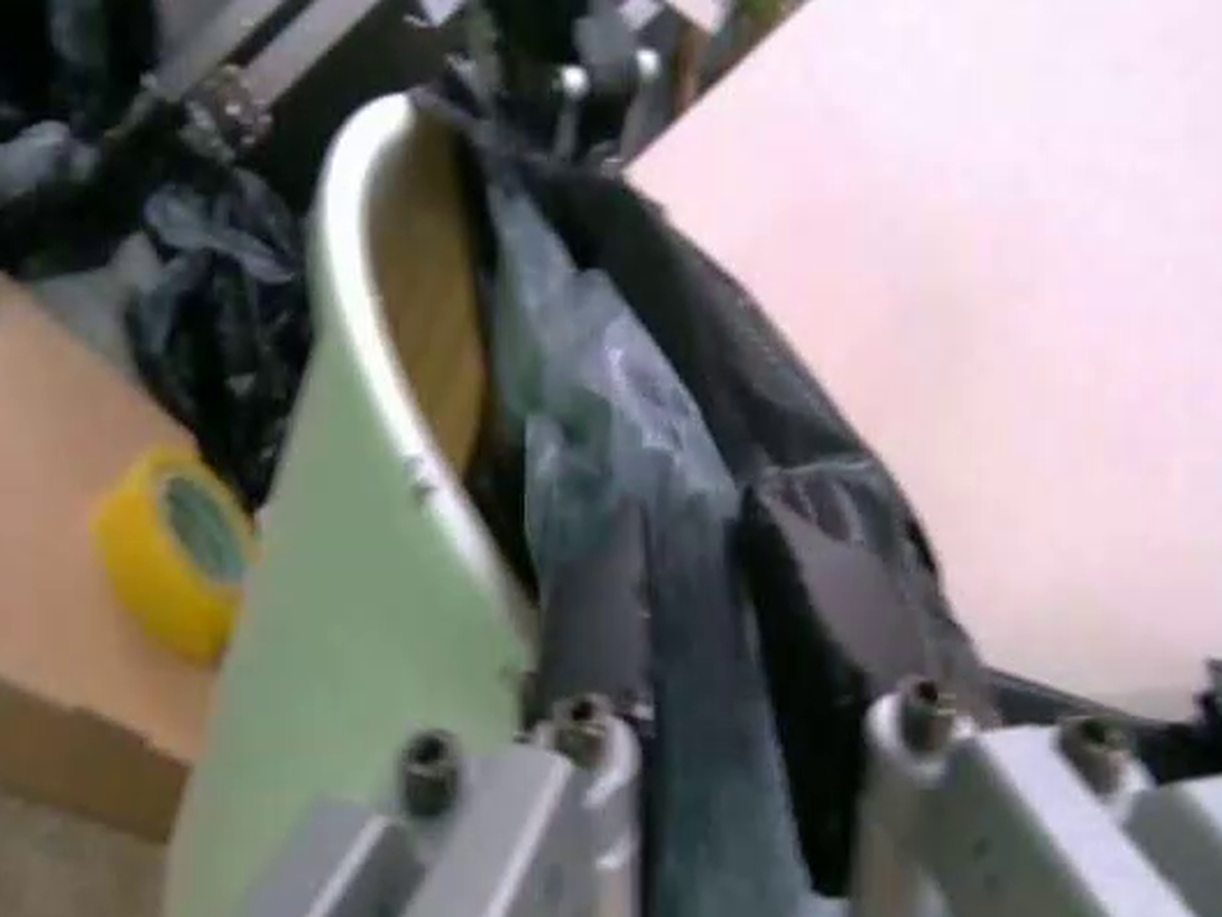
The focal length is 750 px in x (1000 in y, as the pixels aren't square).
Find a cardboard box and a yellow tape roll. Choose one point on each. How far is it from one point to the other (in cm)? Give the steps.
Cardboard box: at (26, 682), depth ≈ 42.4 cm
Yellow tape roll: at (174, 537), depth ≈ 54.0 cm
Offset in the image plane ≈ 6.5 cm
Depth offset = 54.0 − 42.4 = 11.6 cm
Straight-line distance = √(offset in the image plane² + depth offset²) = √(6.5² + 11.6²) = 13.3 cm
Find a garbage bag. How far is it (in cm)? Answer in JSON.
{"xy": [220, 329], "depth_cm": 85.3}
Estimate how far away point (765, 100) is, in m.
0.701
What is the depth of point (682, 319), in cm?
16.5
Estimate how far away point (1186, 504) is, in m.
0.441
